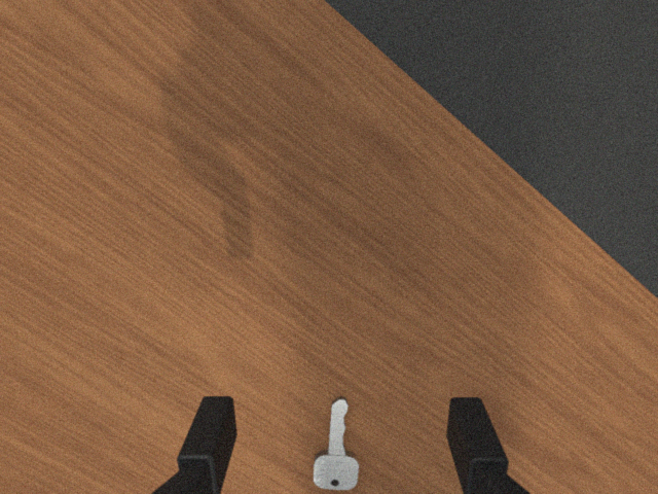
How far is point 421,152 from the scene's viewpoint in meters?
0.155

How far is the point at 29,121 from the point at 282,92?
0.089 meters

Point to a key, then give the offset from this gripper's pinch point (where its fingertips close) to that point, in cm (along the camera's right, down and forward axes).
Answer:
(336,455), offset (0.0, 4.3, 6.7)

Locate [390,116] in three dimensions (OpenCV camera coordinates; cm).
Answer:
(2.1, -4.4, 15.1)

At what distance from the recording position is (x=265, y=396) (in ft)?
0.630

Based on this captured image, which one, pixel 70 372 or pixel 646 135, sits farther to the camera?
pixel 70 372

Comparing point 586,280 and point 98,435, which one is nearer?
point 586,280

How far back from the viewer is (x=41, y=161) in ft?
0.523

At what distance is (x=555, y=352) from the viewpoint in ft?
0.592

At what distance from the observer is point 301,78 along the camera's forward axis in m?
0.148

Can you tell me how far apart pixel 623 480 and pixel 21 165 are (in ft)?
0.926

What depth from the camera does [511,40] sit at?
14.2cm

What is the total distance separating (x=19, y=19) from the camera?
144 millimetres

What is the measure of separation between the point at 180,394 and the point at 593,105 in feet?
0.635

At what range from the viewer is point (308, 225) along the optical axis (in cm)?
16.5

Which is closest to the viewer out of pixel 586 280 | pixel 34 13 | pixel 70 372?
pixel 34 13

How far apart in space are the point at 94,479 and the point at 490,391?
18.7 cm

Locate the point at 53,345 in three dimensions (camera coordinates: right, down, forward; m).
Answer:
(-0.115, 0.041, 0.186)
